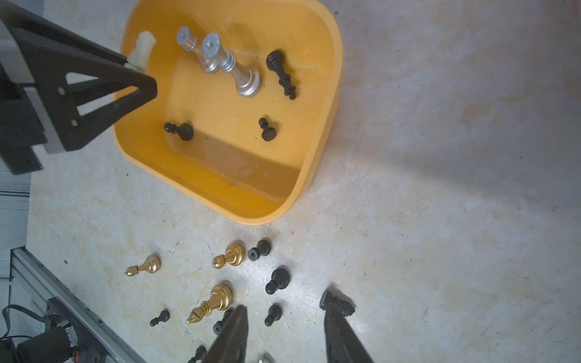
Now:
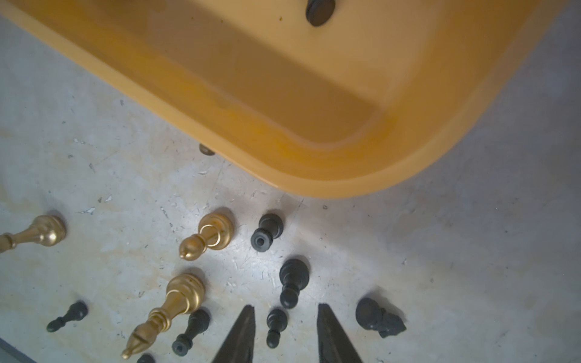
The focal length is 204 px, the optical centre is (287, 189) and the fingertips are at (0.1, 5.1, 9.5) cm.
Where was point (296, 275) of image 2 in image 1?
[278, 276]
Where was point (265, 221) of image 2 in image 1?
[259, 244]
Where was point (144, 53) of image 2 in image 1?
[197, 165]
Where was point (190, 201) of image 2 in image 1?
[221, 238]
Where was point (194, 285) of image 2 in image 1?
[225, 291]
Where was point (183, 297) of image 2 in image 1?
[219, 297]
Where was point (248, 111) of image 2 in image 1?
[244, 185]
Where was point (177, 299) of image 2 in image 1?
[215, 298]
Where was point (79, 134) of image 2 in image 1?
[168, 209]
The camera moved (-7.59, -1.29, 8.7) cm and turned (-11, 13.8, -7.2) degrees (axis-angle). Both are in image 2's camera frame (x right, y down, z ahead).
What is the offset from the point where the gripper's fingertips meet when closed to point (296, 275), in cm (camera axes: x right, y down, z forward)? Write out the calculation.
Match in image 1: (278, 276)
Lens distortion: small
Corrected for the turn = (278, 276) rotated by (11, -13.8, 7.2) degrees = (221, 231)
Parallax in x = 221 - 296 = -75 px
Pixels from centre = 221 - 287 = -66 px
Depth = (focal length * move right - pixels from centre * move ahead) / parallax = (204 * (-7.59) - (-66) * 8.7) / (-75) = (-1548.36 - (-574.2)) / (-75) = -974.16 / (-75) = 13.0 cm
Right of the camera ≈ 0.6 cm
Down from the camera ≈ 5.1 cm
From the fingertips = (right, down, depth) - fingertips = (0.6, 5.1, 13.0) - (0.1, 5.1, 9.5) = (0.5, 0.0, 3.5) cm
Between the fingers? no
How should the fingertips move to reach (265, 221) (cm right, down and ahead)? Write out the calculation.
Match in image 1: (259, 244)
Lens distortion: small
Corrected for the turn = (259, 244) rotated by (11, -13.8, 7.2) degrees = (203, 199)
Parallax in x = 203 - 265 = -62 px
Pixels from centre = 203 - 287 = -84 px
Depth = (focal length * move right - pixels from centre * move ahead) / parallax = (204 * (-7.59) - (-84) * 8.7) / (-62) = (-1548.36 - (-730.8)) / (-62) = -817.56 / (-62) = 13.2 cm
Right of the camera ≈ -1.4 cm
Down from the camera ≈ 1.9 cm
From the fingertips = (right, down, depth) - fingertips = (-1.4, 1.9, 13.2) - (0.1, 5.1, 9.5) = (-1.5, -3.2, 3.7) cm
Between the fingers? no
